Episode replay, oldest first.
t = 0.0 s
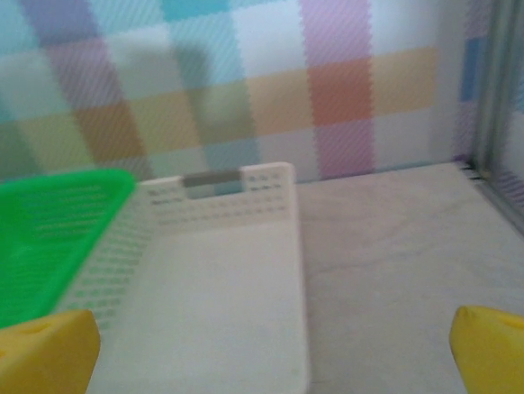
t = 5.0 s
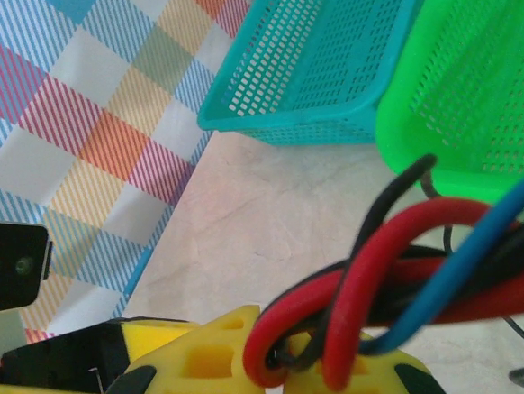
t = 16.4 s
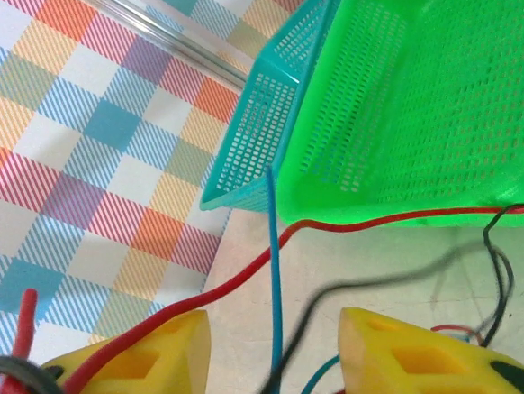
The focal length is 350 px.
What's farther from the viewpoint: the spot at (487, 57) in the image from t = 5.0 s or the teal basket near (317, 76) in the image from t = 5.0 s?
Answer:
The teal basket near (317, 76) in the image from t = 5.0 s
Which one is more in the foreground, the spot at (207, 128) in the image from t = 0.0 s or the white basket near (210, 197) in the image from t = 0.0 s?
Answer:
The white basket near (210, 197) in the image from t = 0.0 s
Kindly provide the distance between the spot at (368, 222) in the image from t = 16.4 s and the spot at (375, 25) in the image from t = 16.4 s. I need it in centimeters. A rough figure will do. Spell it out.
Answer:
Thirty-one centimetres
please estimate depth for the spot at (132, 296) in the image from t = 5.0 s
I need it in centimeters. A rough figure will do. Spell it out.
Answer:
Fifty-seven centimetres
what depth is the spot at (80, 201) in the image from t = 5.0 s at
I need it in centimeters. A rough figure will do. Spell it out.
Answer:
Fifty-six centimetres
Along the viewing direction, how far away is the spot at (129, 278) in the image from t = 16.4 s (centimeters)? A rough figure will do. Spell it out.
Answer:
Seventy-two centimetres
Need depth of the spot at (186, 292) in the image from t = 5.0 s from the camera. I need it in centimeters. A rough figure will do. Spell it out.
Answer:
Forty-eight centimetres
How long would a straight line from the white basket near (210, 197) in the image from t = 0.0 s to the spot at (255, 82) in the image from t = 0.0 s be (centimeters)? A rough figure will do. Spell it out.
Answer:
Seventeen centimetres
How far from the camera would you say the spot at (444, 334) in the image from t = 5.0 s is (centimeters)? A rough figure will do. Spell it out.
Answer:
Twenty-six centimetres
